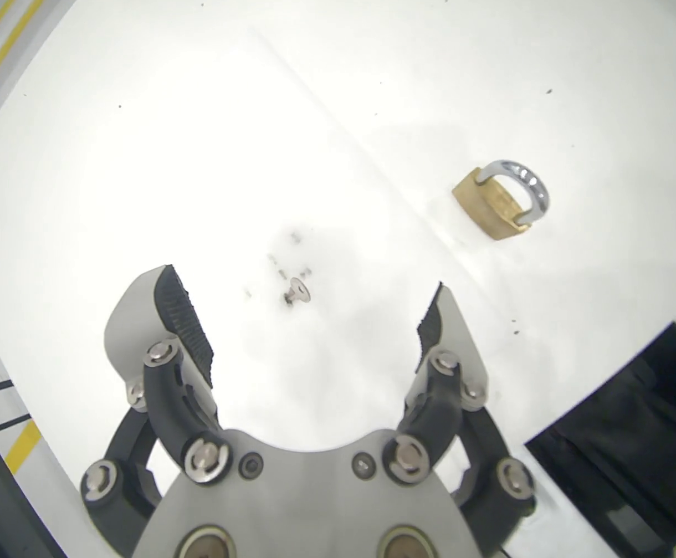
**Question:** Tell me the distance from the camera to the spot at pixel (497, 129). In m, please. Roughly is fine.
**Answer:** Maybe 0.18 m.

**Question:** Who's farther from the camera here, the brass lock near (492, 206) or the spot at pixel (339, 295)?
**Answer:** Probably the spot at pixel (339, 295).

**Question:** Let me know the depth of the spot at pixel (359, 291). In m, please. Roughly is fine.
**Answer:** The spot at pixel (359, 291) sits about 0.19 m away.

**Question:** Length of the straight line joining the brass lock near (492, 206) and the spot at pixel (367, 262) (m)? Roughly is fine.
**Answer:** I get 0.08 m.

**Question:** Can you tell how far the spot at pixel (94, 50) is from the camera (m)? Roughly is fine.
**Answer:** It's 0.22 m away.

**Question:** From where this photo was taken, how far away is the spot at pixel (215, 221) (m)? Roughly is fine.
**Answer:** Maybe 0.21 m.

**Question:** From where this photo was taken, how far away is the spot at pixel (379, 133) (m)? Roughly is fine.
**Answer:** I'd say 0.19 m.

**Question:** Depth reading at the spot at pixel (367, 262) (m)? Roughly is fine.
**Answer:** Looks like 0.19 m.

